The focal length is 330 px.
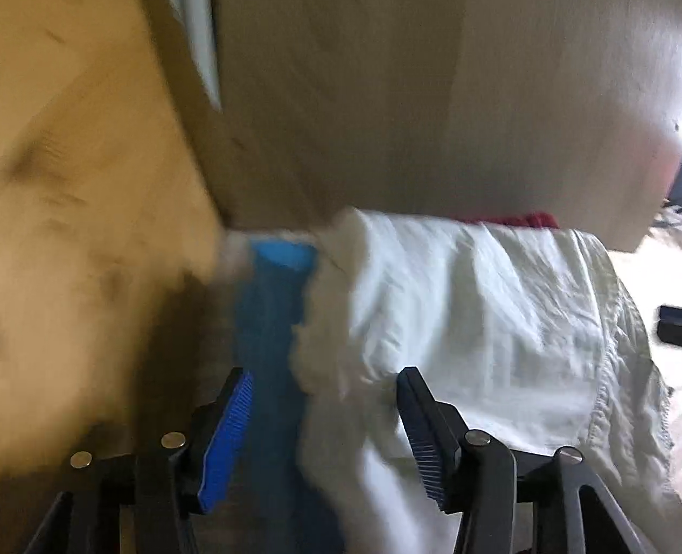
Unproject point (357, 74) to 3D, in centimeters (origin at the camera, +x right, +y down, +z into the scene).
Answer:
(1.3, -14.4, 20.4)

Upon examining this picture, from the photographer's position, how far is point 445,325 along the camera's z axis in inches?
5.53

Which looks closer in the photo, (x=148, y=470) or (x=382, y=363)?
(x=148, y=470)

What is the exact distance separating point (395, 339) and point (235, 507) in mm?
140

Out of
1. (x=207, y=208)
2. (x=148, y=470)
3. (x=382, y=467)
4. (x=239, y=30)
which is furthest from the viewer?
(x=207, y=208)

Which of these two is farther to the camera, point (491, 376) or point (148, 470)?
point (491, 376)

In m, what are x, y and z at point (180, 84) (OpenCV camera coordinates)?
(-0.104, -0.128, 0.173)

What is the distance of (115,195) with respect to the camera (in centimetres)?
13.0

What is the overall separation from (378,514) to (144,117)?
0.726 feet

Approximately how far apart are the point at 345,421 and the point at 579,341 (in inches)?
5.20

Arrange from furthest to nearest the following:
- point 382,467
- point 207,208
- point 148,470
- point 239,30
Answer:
point 207,208
point 239,30
point 382,467
point 148,470

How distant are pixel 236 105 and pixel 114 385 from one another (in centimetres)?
19.9

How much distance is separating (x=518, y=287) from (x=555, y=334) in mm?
33

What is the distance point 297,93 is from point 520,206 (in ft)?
0.80

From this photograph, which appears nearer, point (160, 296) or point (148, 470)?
point (148, 470)

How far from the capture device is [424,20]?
17.3 centimetres

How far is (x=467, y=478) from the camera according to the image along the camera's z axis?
0.218 ft

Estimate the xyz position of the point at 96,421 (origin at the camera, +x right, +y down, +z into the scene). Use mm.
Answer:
(-106, 63, 105)

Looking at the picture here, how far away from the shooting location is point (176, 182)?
0.631 ft

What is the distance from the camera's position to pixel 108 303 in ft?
0.41

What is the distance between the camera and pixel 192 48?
0.520 ft

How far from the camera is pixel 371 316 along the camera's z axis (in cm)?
12.7

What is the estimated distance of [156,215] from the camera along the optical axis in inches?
6.63
